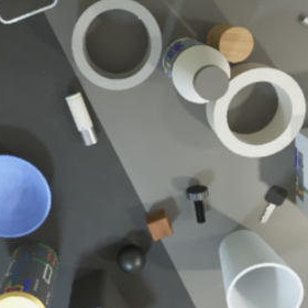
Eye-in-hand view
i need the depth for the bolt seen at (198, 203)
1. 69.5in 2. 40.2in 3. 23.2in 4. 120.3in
3
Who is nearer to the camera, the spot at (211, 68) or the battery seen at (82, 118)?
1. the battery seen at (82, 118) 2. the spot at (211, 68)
2
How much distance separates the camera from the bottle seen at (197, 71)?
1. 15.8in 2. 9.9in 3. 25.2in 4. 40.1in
1
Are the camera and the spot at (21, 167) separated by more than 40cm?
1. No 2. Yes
2
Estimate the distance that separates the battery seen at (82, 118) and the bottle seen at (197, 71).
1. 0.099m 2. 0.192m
2
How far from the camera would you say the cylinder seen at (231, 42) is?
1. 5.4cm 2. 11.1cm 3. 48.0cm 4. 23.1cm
3
